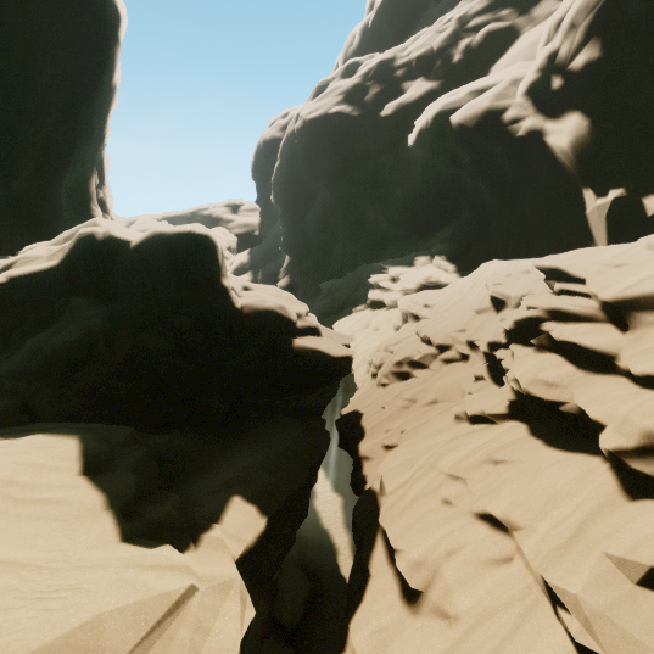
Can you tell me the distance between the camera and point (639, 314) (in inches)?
318

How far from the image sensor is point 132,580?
4717 mm

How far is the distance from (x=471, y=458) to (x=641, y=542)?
3.31m

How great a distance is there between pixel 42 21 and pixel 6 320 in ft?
57.2

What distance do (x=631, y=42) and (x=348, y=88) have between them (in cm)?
3538

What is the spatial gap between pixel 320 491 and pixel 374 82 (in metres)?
46.2

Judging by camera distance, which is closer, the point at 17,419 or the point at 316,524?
the point at 17,419

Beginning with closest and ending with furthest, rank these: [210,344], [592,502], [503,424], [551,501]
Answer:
1. [592,502]
2. [551,501]
3. [503,424]
4. [210,344]

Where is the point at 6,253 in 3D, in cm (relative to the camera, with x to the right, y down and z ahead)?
(-2062, -474, 2465)

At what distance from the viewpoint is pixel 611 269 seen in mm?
9415

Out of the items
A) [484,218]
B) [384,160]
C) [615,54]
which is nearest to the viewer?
[615,54]

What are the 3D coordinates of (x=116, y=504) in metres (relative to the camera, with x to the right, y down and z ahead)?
(-3.28, 2.75, 6.13)

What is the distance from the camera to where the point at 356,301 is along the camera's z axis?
3659 cm

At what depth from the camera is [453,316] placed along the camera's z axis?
17043mm

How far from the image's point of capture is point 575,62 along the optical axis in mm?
22155

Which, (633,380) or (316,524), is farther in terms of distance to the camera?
(316,524)

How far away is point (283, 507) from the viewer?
863 cm

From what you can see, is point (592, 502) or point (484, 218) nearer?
point (592, 502)

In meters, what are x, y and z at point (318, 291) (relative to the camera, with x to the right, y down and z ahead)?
(-1.25, -5.09, 54.86)

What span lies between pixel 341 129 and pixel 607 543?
4953 cm

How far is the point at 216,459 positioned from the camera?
30.6 ft

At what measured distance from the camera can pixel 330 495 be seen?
26.5 meters

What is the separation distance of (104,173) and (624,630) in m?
39.0
